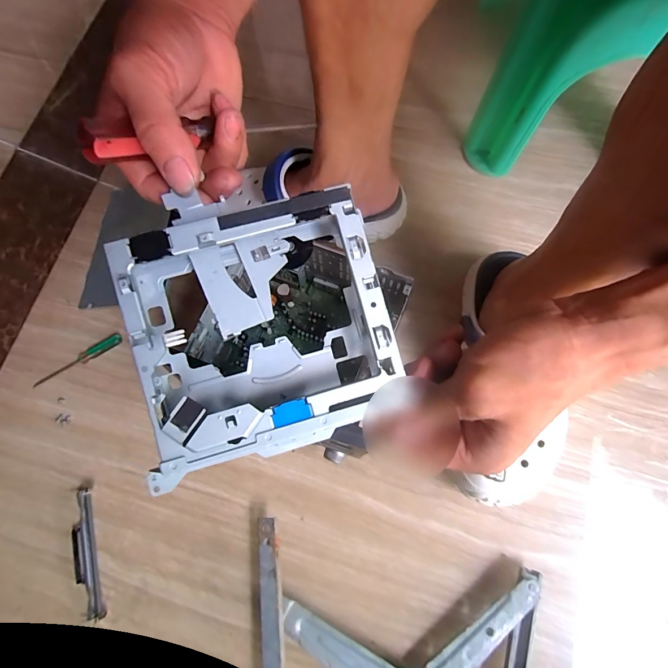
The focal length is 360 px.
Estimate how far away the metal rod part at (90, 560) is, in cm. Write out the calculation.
Opposite edges: (78, 487), (94, 622)
Actual span across the view ≈ 14.7 cm
Span in pixels = √((94 − 78)² + (622 − 487)²) = 136 px
Depth = focal length × actual span ÷ span in pixels = 360 × 14.7 ÷ 136 = 38.9 cm
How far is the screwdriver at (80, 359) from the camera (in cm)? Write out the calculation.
Opposite edges: (33, 385), (121, 335)
Actual span across the view ≈ 12.7 cm
Span in pixels = √((121 − 33)² + (385 − 335)²) = 101 px
Depth = focal length × actual span ÷ span in pixels = 360 × 12.7 ÷ 101 = 45.3 cm
